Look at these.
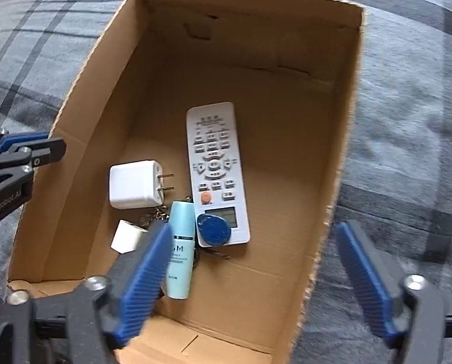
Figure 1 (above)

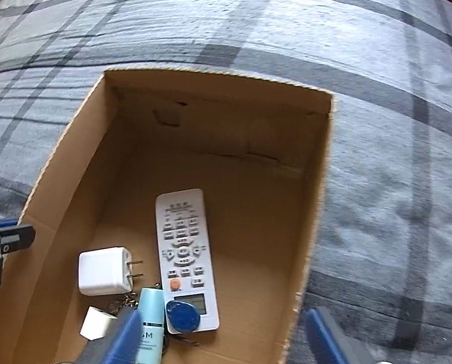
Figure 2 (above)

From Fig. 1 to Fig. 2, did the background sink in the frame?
Yes.

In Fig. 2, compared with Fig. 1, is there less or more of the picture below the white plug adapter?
Less.

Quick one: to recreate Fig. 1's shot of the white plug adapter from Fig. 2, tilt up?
No.

